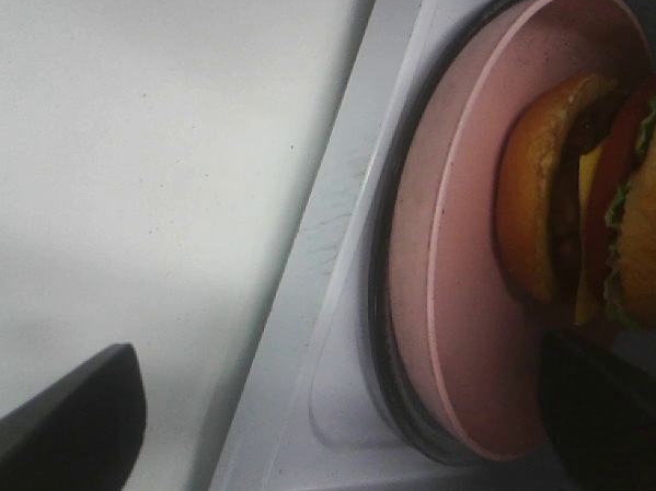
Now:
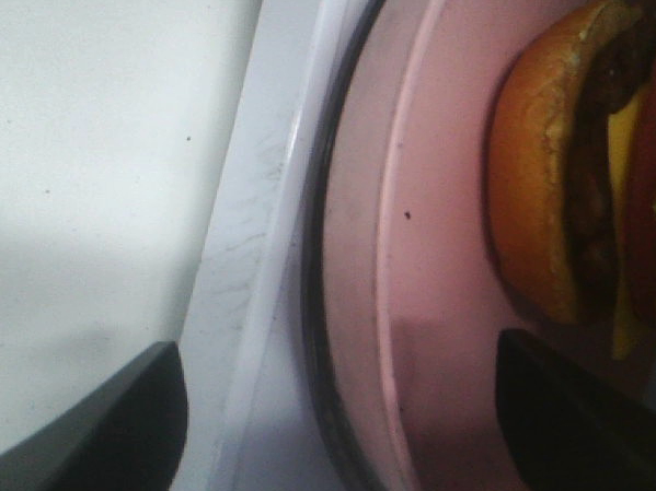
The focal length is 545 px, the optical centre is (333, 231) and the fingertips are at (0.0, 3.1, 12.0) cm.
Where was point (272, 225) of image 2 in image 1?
[356, 209]
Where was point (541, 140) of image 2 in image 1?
[536, 168]
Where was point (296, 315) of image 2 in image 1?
[362, 266]
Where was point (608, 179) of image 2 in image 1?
[577, 198]
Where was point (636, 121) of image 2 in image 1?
[599, 161]
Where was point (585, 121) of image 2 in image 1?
[566, 158]
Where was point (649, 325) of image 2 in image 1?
[598, 297]
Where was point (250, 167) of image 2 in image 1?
[341, 170]
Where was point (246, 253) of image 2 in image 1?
[336, 225]
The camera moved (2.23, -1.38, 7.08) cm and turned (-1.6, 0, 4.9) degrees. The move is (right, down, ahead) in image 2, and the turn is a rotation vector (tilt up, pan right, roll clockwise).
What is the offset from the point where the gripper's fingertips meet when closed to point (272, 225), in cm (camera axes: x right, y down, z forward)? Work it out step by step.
Same point in image 1: (356, 209)
Lens distortion: small
Without the rotation = (356, 209) rotated by (1.6, 0, -4.9) degrees = (353, 192)
Parallax in x = 353 − 272 = 81 px
Pixels from centre = 353 − 333 = 20 px
Depth = (focal length × move right − pixels from centre × move ahead) ÷ parallax = (545 × 2.23 − 20 × 7.08) ÷ 81 = (1215.35 − 141.6) ÷ 81 = 1073.75 ÷ 81 = 13.3 cm
Right of the camera = (x − centre x) × depth ÷ focal length = (272 − 333) × 13.3 ÷ 545 = -1.5 cm
Down from the camera = (y − centre y) × depth ÷ focal length = (225 − 231) × 13.3 ÷ 545 = -0.1 cm
From the fingertips = (right, down, depth) − fingertips = (-1.5, -0.1, 13.3) − (0.0, 3.1, 12.0) = (-1.5, -3.2, 1.3) cm
Would closing now pinch that exact spot? no
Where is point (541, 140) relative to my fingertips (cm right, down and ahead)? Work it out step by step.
Same point in image 1: (536, 168)
Lens distortion: small
Without the rotation = (536, 168) rotated by (1.6, 0, -4.9) degrees = (530, 135)
Parallax in x = 530 − 541 = -11 px
Pixels from centre = 530 − 333 = 197 px
Depth = (focal length × move right − pixels from centre × move ahead) ÷ parallax = (545 × 2.23 − 197 × 7.08) ÷ (-11) = (1215.35 − 1394.76) ÷ (-11) = -179.41 ÷ (-11) = 16.3 cm
Right of the camera = (x − centre x) × depth ÷ focal length = (541 − 333) × 16.3 ÷ 545 = 6.2 cm
Down from the camera = (y − centre y) × depth ÷ focal length = (140 − 231) × 16.3 ÷ 545 = -2.7 cm
From the fingertips = (right, down, depth) − fingertips = (6.2, -2.7, 16.3) − (0.0, 3.1, 12.0) = (6.2, -5.8, 4.3) cm
Would closing now pinch that exact spot? no
